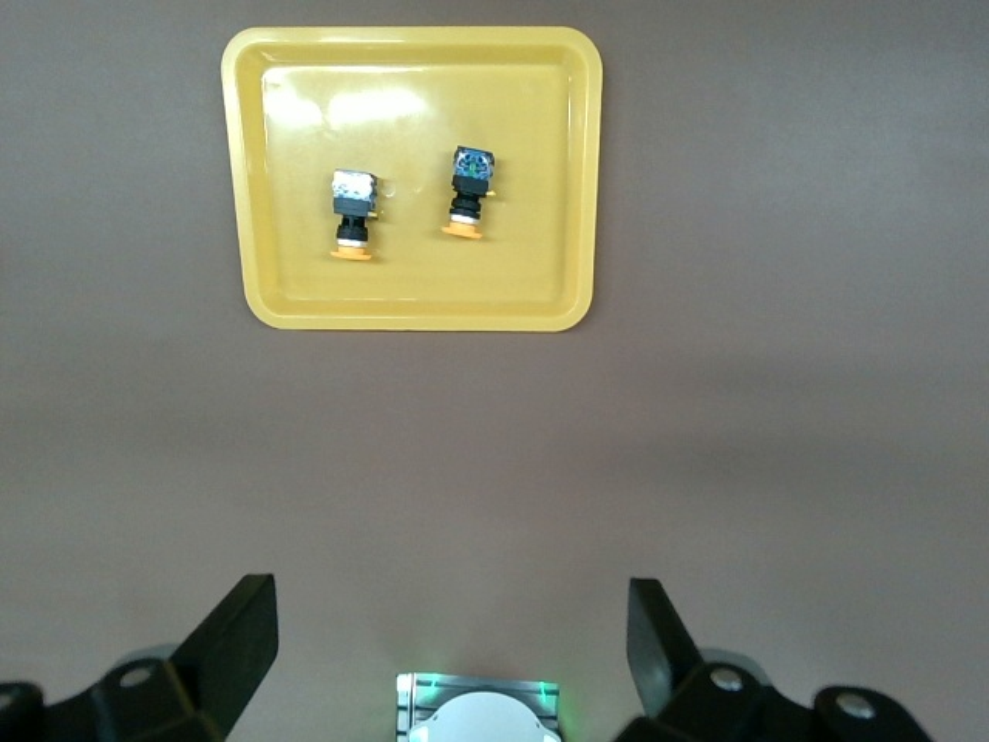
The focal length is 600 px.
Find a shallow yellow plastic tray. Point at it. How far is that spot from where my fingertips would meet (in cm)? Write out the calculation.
Where the fingertips would meet: at (459, 591), depth ≈ 16.4 cm
Shallow yellow plastic tray: at (421, 309), depth ≈ 59.3 cm
Ahead = object depth - fingertip depth = 59.3 - 16.4 = 42.9 cm
Right of the fingertips ≈ -6.6 cm
Down from the fingertips ≈ -12.3 cm
Distance = √(ahead² + right² + down²) = √(42.9² + (-6.6)² + (-12.3)²) = 45.1 cm
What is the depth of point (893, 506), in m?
0.645
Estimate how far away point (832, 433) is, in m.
0.624
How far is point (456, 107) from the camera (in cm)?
55.1
